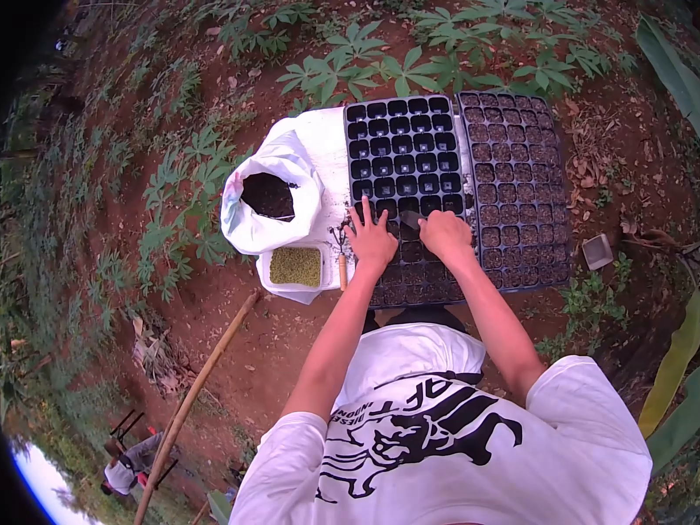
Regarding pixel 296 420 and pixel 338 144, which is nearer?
pixel 296 420

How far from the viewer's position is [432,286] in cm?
61.4

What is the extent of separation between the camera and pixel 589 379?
191mm

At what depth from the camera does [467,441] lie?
0.22 m

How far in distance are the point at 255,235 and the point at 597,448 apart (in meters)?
0.66

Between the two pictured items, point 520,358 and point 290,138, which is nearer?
point 520,358

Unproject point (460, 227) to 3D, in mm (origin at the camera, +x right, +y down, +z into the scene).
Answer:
(189, -62, 433)

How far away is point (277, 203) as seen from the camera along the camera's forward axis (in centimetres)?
67.8

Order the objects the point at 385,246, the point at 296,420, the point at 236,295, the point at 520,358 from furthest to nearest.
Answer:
the point at 236,295, the point at 385,246, the point at 520,358, the point at 296,420

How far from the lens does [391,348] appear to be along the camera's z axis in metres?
0.48

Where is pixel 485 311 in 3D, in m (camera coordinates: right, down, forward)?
(0.213, 0.077, 0.380)

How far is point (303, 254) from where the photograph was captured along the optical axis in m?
0.70

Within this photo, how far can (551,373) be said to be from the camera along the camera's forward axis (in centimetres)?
24.5

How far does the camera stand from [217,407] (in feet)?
6.61

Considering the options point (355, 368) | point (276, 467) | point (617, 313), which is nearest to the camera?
point (276, 467)

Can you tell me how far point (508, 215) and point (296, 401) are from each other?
58.6 cm

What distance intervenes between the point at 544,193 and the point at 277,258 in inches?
28.29

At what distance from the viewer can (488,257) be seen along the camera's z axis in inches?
22.55

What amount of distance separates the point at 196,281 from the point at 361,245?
172.2 cm

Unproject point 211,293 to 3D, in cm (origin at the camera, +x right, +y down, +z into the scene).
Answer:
(-101.6, 21.9, 176.6)

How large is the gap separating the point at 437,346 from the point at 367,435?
0.24 metres

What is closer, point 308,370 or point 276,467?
point 276,467

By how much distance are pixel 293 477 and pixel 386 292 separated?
1.608 ft
